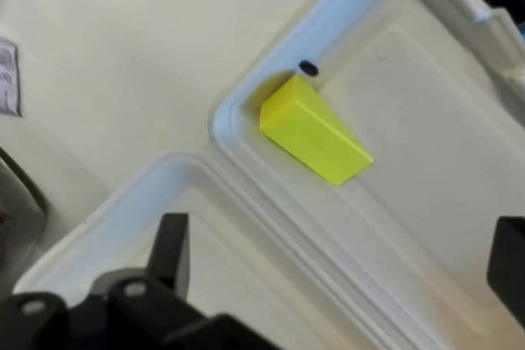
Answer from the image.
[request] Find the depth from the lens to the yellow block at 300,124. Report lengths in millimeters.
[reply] 294 mm
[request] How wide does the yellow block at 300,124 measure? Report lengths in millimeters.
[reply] 32 mm
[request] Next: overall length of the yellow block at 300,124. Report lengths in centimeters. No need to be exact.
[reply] 6 cm
